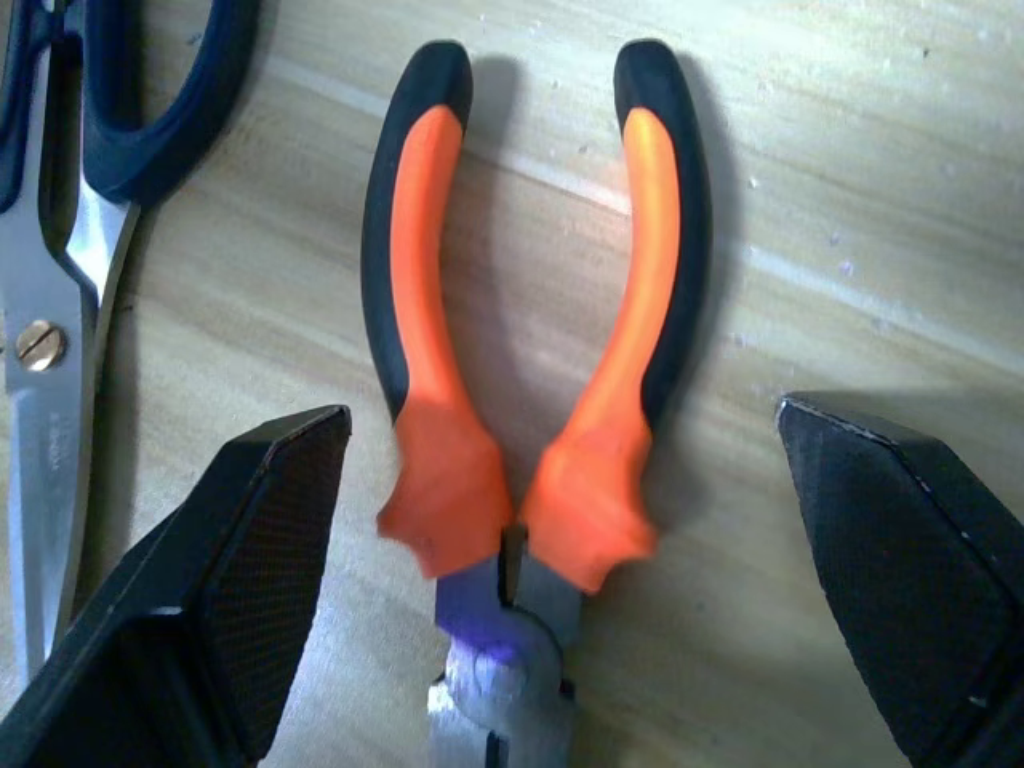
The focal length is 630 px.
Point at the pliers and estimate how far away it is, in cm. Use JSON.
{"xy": [500, 704], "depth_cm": 9.4}
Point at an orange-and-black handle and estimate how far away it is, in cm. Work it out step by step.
Position in the image: (584, 516)
Opposite edges: (576, 587), (683, 74)
Apparent size = sqrt((683 - 576)^2 + (587 - 74)^2) = 524 px
Real size ≈ 8.4 cm
Depth = focal length * real size / apparent size = 630 * 8.4 / 524 = 10.1 cm
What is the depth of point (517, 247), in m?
0.118
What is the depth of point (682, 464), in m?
0.106
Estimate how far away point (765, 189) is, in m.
0.111
